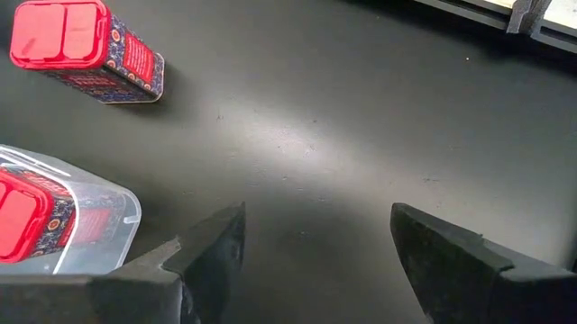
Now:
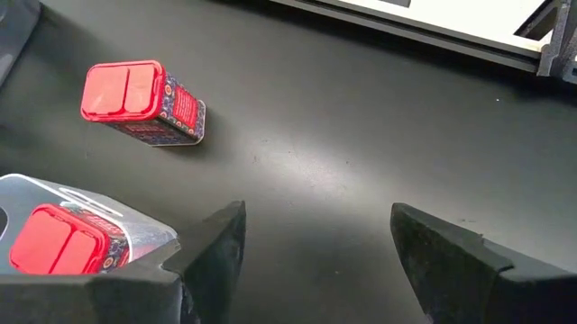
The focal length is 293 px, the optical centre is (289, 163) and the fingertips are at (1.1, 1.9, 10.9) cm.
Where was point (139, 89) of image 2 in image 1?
[79, 32]
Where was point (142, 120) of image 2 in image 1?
[86, 68]
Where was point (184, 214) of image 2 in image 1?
[145, 177]
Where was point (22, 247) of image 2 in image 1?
out of view
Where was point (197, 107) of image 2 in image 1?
[154, 60]
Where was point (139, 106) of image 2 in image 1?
[80, 52]
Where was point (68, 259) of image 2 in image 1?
[5, 221]
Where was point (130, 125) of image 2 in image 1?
[74, 76]
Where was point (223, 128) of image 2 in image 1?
[182, 84]
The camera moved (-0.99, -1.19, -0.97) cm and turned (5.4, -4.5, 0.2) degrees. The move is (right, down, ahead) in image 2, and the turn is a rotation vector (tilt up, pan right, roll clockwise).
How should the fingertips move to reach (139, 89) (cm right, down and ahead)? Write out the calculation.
Same point in image 1: (79, 32)
Lens distortion: small
With the camera's turn undone = (79, 32) rotated by (-5.4, 4.5, -0.2) degrees = (118, 70)
Shift in x = 118 - 139 = -21 px
Pixels from centre = 118 - 289 = -171 px
Depth = (focal length * move right - pixels from centre * move ahead) / shift = (293 * (-0.99) - (-171) * (-0.97)) / (-21) = (-290.07 - 165.87) / (-21) = -455.94 / (-21) = 21.7 cm
Right of the camera = (x - centre x) * depth / focal length = (139 - 289) * 21.7 / 293 = -11.1 cm
Down from the camera = (y - centre y) * depth / focal length = (89 - 163) * 21.7 / 293 = -5.5 cm
Offset = (right, down, depth) - fingertips = (-11.1, -5.5, 21.7) - (1.1, 1.9, 10.9) = (-12.2, -7.4, 10.8) cm
Would closing now pinch that exact spot? no
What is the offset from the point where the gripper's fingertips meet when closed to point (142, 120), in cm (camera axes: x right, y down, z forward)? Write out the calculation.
Same point in image 1: (86, 68)
Lens distortion: small
With the camera's turn undone = (86, 68) rotated by (-5.4, 4.5, -0.2) degrees = (122, 102)
Shift in x = 122 - 142 = -20 px
Pixels from centre = 122 - 289 = -167 px
Depth = (focal length * move right - pixels from centre * move ahead) / shift = (293 * (-0.99) - (-167) * (-0.97)) / (-20) = (-290.07 - 161.99) / (-20) = -452.06 / (-20) = 22.6 cm
Right of the camera = (x - centre x) * depth / focal length = (142 - 289) * 22.6 / 293 = -11.3 cm
Down from the camera = (y - centre y) * depth / focal length = (120 - 163) * 22.6 / 293 = -3.3 cm
Offset = (right, down, depth) - fingertips = (-11.3, -3.3, 22.6) - (1.1, 1.9, 10.9) = (-12.4, -5.2, 11.7) cm
Would closing now pinch that exact spot? no
